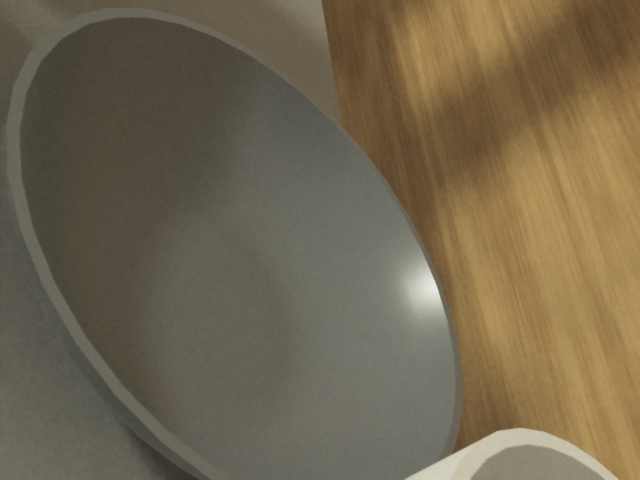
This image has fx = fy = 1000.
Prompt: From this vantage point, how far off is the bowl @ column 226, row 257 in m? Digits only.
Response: 0.276

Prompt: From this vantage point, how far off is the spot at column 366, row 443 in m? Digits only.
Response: 0.257

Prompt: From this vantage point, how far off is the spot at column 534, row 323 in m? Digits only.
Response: 0.544

